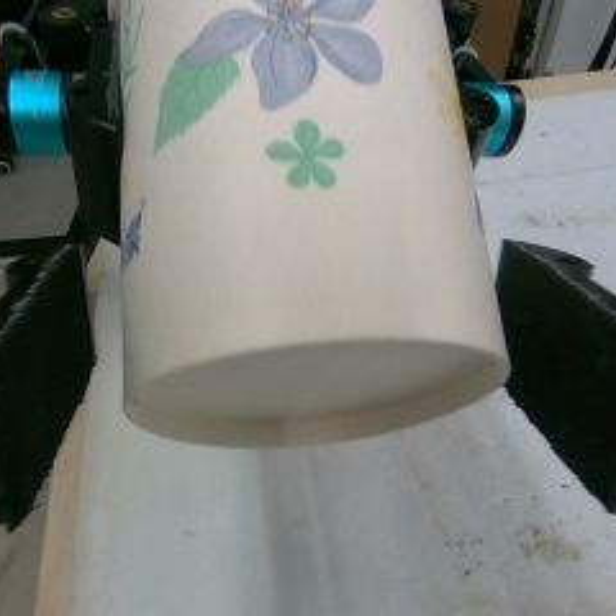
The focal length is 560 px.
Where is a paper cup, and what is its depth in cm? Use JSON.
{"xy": [316, 337], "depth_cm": 6.2}
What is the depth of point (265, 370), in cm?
6.9
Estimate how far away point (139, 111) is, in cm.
7.9
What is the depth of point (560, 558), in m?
0.200
